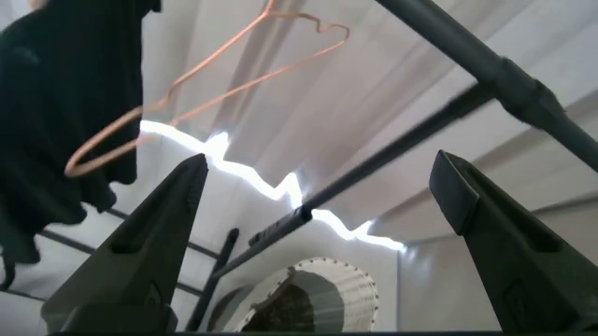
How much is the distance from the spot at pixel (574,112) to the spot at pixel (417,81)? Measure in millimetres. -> Roughly 370 mm
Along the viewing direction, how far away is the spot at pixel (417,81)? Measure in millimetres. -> Roughly 742 mm
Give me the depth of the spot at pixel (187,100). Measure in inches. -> Roughly 40 in
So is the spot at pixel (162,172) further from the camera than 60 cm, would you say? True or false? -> True
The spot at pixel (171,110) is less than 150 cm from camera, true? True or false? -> True
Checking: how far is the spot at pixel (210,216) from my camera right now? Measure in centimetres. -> Roughly 120 cm
